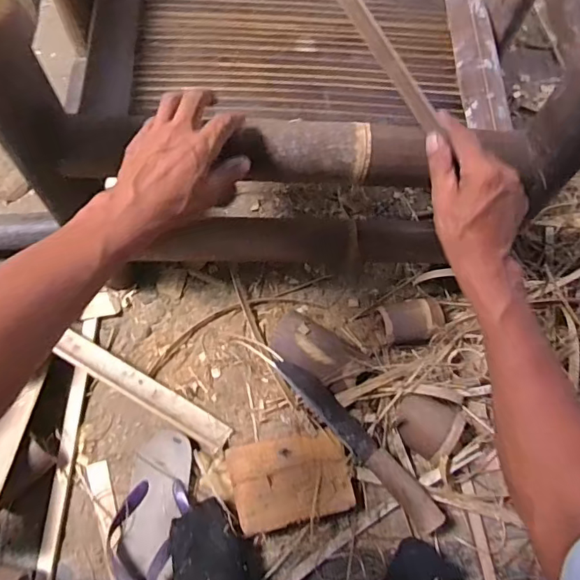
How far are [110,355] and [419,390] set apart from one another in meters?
0.462

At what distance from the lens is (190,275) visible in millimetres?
835

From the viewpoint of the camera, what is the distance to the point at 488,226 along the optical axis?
0.438 metres

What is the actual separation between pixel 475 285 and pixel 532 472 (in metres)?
0.162

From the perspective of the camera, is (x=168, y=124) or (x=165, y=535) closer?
(x=168, y=124)

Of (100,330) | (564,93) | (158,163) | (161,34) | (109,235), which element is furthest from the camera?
(100,330)

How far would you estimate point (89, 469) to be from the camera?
27.50 inches

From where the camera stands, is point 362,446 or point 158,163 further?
point 362,446

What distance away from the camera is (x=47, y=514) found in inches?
26.49

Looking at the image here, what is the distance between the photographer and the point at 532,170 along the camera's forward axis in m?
0.556

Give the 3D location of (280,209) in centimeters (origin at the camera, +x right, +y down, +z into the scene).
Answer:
(-1.7, -14.8, 90.9)

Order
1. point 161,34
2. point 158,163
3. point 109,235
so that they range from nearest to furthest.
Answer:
point 109,235
point 158,163
point 161,34

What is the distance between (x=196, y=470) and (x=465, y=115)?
58.7 cm

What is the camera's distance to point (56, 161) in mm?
538

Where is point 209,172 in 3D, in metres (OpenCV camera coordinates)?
(-0.074, -0.108, 0.454)

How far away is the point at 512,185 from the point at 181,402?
0.536 metres

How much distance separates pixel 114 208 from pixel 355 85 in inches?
13.39

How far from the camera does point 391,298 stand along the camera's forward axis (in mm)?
841

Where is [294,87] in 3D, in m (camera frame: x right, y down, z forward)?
(0.005, -0.239, 0.583)

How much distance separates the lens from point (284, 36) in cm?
61.5

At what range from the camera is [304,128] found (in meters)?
0.535

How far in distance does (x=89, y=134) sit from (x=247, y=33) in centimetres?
23.1

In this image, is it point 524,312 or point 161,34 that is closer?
point 524,312
